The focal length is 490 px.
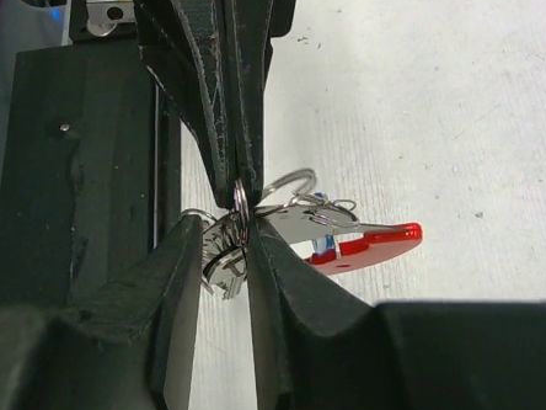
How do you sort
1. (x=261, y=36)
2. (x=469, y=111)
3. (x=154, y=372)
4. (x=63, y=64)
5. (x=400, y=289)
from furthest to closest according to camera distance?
(x=63, y=64), (x=469, y=111), (x=400, y=289), (x=261, y=36), (x=154, y=372)

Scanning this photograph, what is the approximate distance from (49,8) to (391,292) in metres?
0.405

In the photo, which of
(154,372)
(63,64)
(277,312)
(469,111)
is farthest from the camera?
(63,64)

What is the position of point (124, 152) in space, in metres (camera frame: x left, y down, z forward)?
(0.125, -0.044, 0.397)

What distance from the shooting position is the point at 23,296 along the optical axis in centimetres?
36.9

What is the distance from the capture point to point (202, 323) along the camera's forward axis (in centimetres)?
35.6

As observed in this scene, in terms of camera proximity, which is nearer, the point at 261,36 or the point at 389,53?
the point at 261,36

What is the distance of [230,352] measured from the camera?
34.9cm

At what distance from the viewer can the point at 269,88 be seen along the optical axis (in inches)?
15.87

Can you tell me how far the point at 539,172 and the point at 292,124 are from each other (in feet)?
0.610

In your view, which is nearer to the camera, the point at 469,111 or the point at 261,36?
the point at 261,36

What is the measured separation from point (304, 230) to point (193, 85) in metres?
0.061

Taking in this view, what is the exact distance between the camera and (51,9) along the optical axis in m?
0.445

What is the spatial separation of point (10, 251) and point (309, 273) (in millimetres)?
357

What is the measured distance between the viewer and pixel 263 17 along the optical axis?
13.0 cm

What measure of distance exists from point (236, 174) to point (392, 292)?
24.5cm

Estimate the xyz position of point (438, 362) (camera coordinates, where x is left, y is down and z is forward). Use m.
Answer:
(-0.011, 0.010, 0.033)

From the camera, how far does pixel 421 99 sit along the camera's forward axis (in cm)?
39.1

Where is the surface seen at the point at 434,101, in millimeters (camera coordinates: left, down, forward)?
(-128, -82, 389)

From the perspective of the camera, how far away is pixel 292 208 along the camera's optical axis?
0.155m

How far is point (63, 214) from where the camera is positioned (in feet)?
1.262

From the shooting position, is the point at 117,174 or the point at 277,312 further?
the point at 117,174

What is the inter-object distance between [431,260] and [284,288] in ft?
0.950
